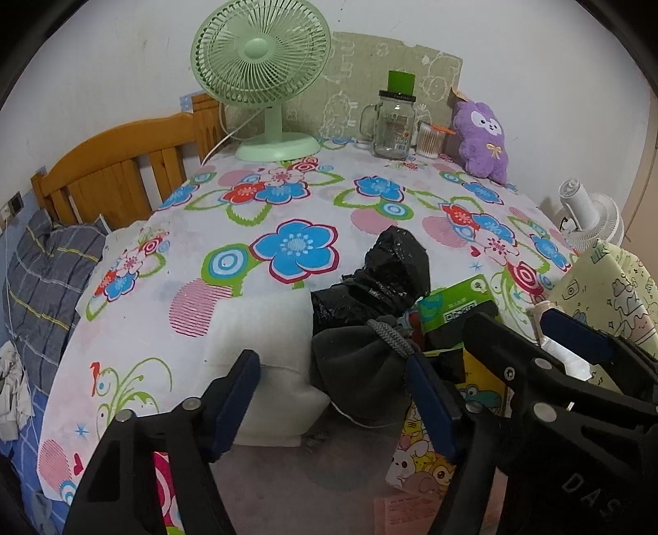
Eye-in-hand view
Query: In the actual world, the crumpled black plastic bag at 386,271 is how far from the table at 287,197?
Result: About 7.6 inches.
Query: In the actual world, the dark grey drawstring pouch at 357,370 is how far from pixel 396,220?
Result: About 8.2 inches.
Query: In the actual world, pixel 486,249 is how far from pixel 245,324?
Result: About 10.6 inches.
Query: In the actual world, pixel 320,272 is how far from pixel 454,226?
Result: About 7.4 inches.
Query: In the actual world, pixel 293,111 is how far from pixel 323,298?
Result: About 21.1 inches.
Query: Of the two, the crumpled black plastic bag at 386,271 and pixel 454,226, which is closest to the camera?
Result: The crumpled black plastic bag at 386,271.
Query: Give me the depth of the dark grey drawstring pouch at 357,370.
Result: About 4.7 inches.
